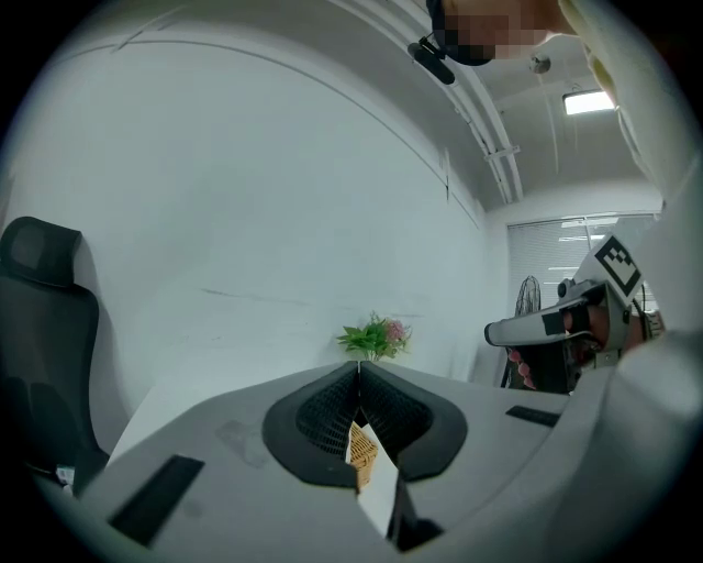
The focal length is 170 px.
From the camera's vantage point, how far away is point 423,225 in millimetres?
957

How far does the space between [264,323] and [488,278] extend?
262.9cm

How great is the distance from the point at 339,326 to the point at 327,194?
501 millimetres

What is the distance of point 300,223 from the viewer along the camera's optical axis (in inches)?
20.70

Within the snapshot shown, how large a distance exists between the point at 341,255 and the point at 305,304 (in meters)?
0.220

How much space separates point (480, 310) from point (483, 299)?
19.9 cm

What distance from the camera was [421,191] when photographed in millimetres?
969

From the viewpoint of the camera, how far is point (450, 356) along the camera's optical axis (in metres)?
1.193

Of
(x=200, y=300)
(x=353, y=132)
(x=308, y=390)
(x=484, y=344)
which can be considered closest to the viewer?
(x=308, y=390)

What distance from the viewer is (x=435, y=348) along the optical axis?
1025 mm

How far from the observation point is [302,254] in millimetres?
529

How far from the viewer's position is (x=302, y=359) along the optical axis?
514 millimetres

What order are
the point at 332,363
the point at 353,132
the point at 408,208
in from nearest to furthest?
1. the point at 332,363
2. the point at 353,132
3. the point at 408,208

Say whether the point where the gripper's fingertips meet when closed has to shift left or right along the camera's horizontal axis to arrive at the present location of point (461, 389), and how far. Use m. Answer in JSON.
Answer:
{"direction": "right", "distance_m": 0.040}

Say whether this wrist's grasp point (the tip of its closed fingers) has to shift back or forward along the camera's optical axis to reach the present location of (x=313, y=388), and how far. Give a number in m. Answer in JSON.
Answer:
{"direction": "back", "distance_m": 0.041}

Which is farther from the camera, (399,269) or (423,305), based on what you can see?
(423,305)

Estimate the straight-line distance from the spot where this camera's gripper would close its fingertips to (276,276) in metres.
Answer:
0.448

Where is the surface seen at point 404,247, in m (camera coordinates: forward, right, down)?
(0.836, 0.263, -0.165)

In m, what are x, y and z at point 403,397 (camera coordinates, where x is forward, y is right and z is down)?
(0.063, 0.022, 0.052)

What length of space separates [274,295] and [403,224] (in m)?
0.712

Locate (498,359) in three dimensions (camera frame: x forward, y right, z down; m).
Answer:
(1.590, 1.818, 1.008)

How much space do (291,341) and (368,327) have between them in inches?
10.29

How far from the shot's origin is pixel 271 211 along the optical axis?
0.471 metres

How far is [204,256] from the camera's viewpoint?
0.361 meters

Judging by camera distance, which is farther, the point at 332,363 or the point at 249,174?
the point at 332,363

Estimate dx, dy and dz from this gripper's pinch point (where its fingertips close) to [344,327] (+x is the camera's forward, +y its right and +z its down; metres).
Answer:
(0.460, -0.043, 0.114)

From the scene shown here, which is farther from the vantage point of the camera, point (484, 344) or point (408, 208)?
point (484, 344)
